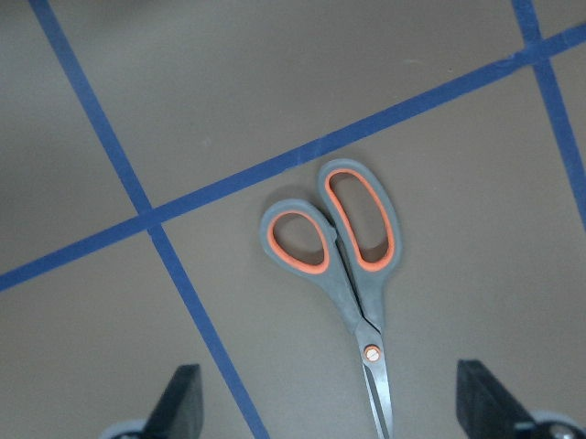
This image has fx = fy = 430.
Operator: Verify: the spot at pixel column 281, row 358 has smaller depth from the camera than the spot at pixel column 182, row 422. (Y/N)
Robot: N
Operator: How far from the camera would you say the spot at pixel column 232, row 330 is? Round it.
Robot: Roughly 27 cm from the viewpoint.
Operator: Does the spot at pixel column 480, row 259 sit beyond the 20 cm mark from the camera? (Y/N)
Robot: Y
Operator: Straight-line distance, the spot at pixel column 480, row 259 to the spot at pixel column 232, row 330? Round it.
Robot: About 16 cm apart.
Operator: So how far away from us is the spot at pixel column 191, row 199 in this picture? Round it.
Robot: Depth: 25 cm.
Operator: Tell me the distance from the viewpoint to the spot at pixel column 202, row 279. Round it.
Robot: It's roughly 27 cm from the lens.
